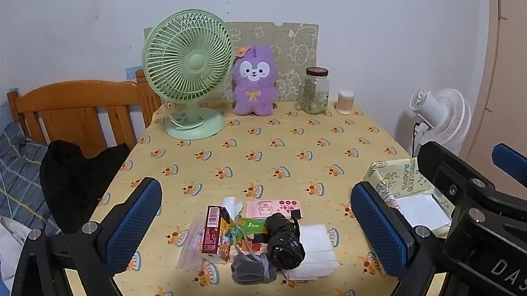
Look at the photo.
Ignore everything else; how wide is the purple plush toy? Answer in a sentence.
I'd estimate 12.1cm.
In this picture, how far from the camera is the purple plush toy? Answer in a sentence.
Its depth is about 68.2cm.
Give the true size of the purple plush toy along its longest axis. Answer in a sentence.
I'd guess 21.6cm.
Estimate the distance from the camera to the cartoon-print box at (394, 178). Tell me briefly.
About 32.1cm.
